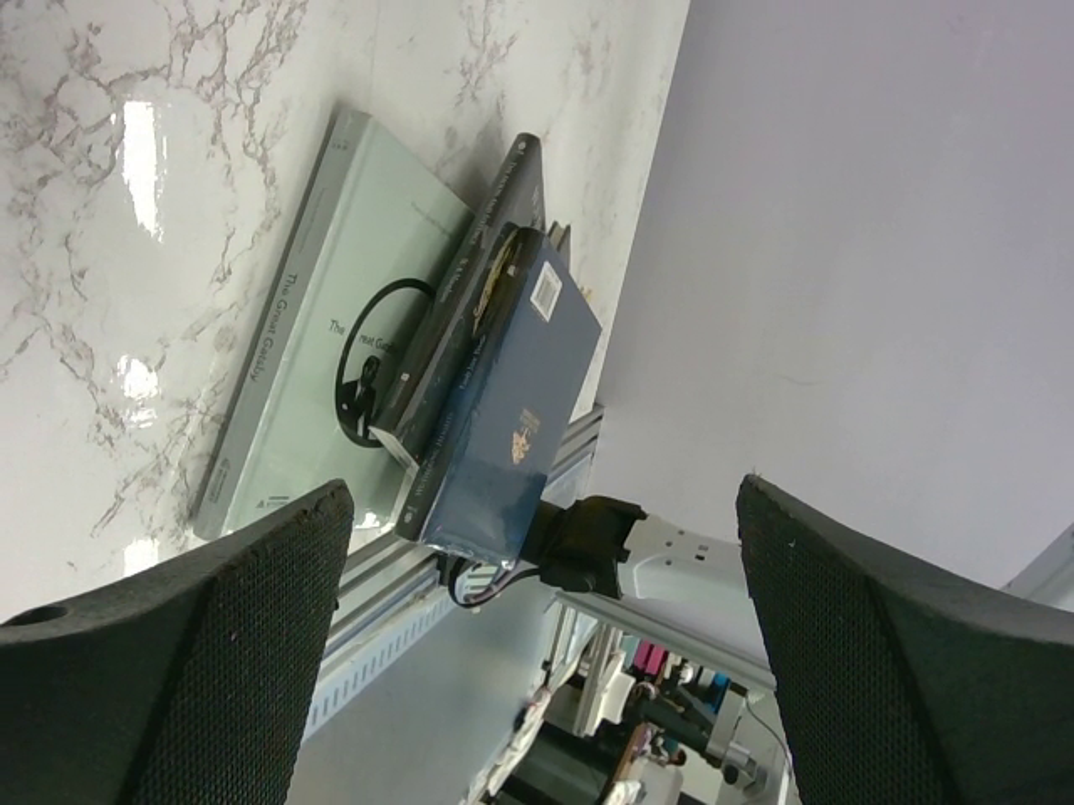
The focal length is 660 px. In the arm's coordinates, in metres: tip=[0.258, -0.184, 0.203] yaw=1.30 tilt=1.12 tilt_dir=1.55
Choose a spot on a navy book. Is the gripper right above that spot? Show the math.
Navy book: at (505, 418)
Where the gripper would land: (21, 306)
Error right in the image ≈ 0.206 m
Error up in the image ≈ -0.172 m
Image right, in the arm's axes = (cos(yaw), sin(yaw)) = (cos(1.30), sin(1.30)) = (0.267, 0.964)
Image up, in the arm's axes = (-sin(yaw), cos(yaw)) = (-0.964, 0.267)
Move = error right * image right + error up * image up = 0.206 * (0.267, 0.964) + (-0.172) * (-0.964, 0.267) = (0.221, 0.153) m
Target = tip + move = (0.258, -0.184) + (0.221, 0.153) = (0.479, -0.031) m
Length of the move = sqrt(0.221^2 + 0.153^2) = 0.269 m
Lined up (within 0.02 m)? 0.269 >= 0.02, so no
